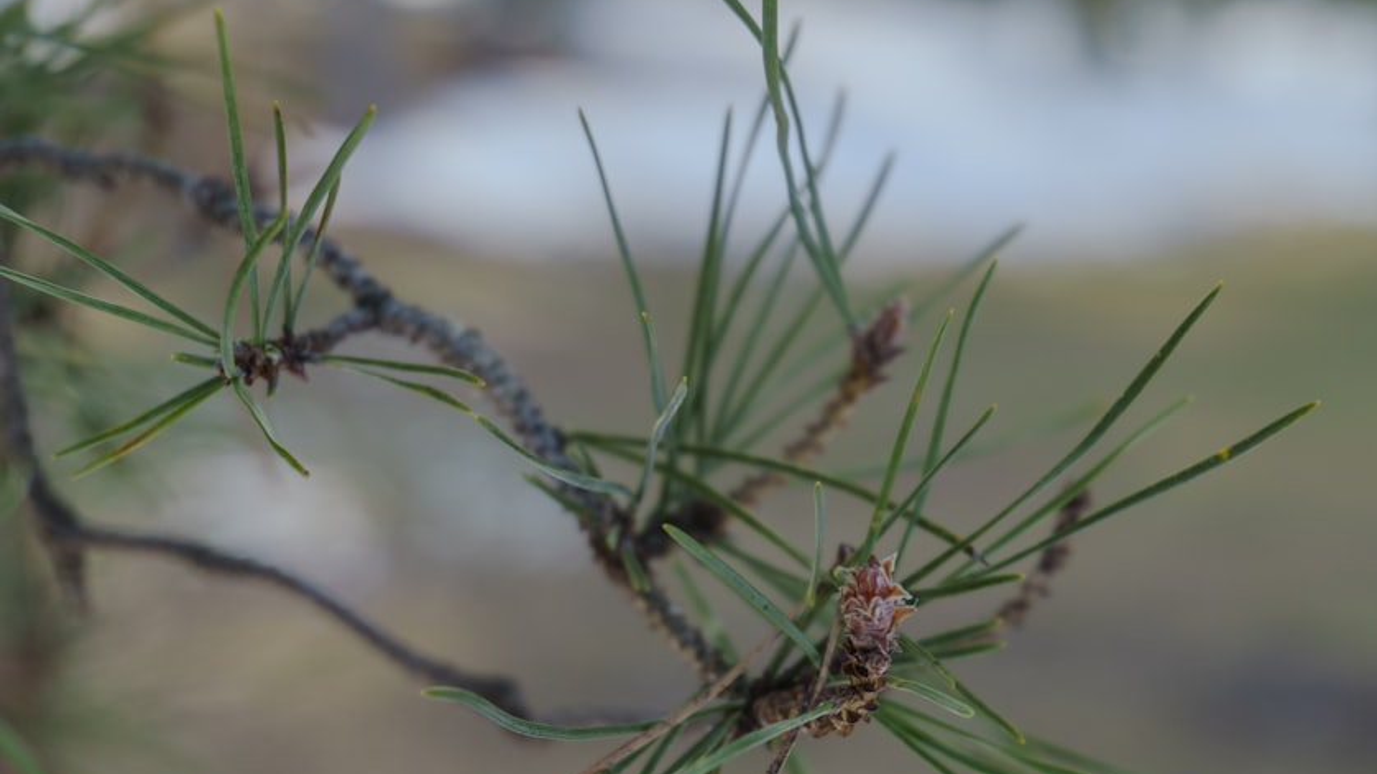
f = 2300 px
Give the depth of the small side branch located at <842, 400> relative to the camera. Report lengths in mm. Format: JSON
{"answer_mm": 234}
